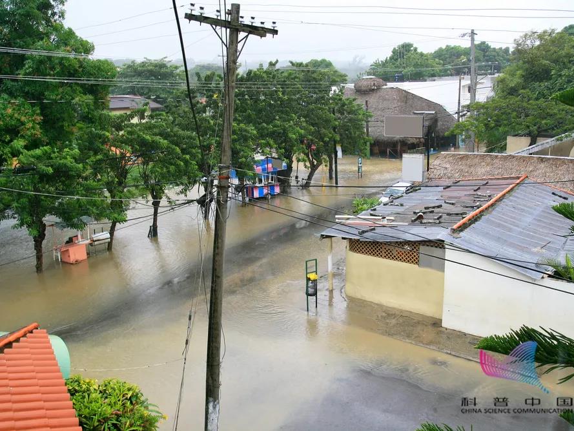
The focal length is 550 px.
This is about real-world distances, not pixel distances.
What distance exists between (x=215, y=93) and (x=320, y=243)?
8429mm

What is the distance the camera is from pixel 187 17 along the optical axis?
815 cm

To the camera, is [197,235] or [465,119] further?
[465,119]

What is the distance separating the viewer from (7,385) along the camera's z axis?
603 cm

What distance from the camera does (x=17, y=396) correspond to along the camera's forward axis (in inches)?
231

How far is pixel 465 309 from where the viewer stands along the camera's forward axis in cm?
1257

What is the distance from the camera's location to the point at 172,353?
40.9ft

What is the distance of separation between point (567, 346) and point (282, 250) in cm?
1534

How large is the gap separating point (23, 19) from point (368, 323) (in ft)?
41.5

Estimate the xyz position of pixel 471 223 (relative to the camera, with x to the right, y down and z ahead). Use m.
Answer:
(4.62, 0.19, 13.74)

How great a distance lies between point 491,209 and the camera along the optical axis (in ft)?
49.8

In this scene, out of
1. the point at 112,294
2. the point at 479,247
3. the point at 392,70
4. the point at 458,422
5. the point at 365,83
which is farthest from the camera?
the point at 392,70

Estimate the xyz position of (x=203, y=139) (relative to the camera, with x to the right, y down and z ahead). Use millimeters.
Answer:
(-3358, -3071, 22045)

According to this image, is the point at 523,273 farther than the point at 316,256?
No

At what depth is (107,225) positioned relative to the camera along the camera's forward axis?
22.7 m

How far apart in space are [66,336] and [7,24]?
29.3ft

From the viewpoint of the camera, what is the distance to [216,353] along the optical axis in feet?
26.1

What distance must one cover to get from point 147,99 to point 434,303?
37.1 meters

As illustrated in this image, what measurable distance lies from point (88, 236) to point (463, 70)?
61.7 metres

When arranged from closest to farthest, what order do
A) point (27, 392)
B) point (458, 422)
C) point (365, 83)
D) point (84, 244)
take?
point (27, 392) → point (458, 422) → point (84, 244) → point (365, 83)

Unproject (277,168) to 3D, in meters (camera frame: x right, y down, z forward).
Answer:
(-0.45, -2.29, 27.03)

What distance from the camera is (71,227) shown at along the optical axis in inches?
637

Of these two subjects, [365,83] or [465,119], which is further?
[365,83]
